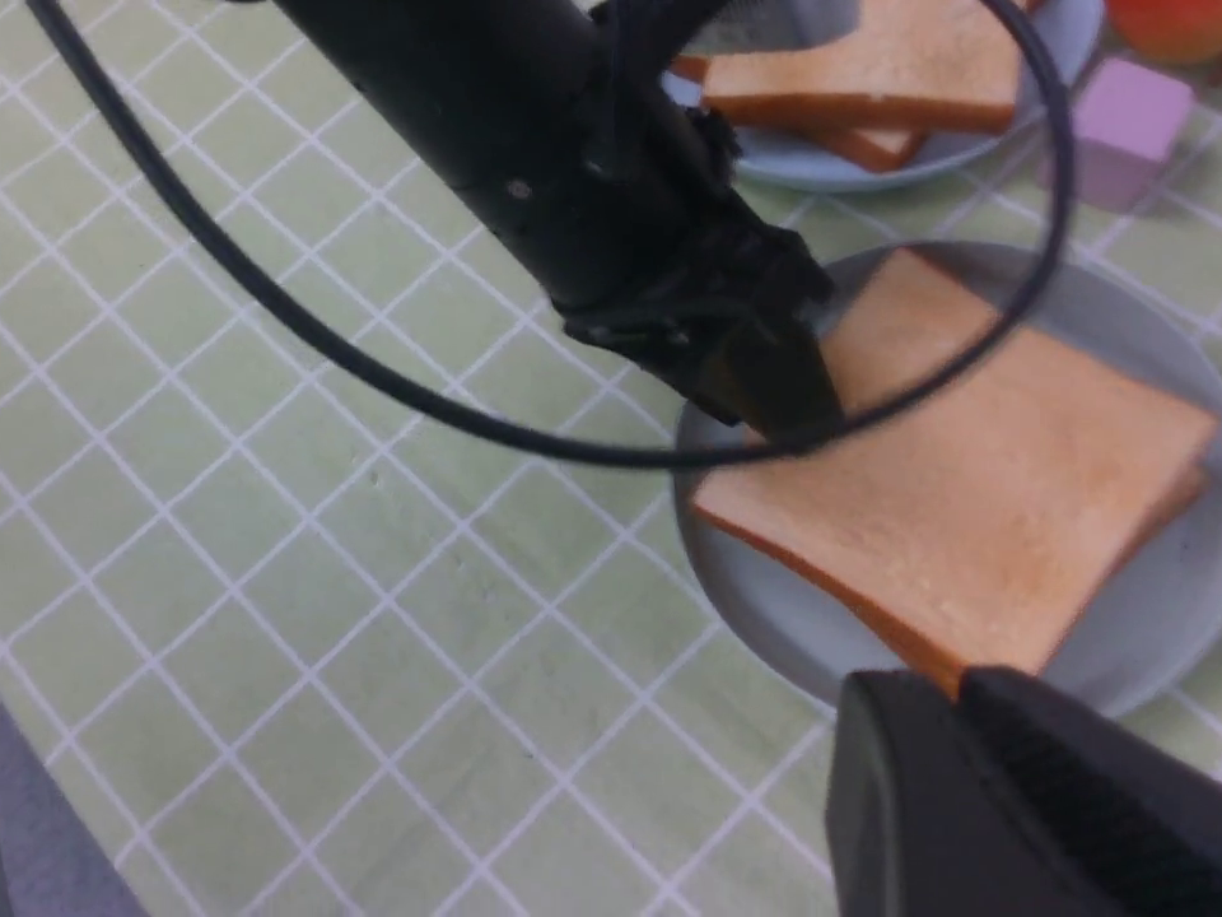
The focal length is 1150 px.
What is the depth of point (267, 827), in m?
0.41
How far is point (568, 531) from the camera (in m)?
0.43
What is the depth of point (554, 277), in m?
0.33
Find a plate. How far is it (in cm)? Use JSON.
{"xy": [1158, 613], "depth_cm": 37.5}
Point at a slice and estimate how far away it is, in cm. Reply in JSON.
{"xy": [922, 71], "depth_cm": 43.4}
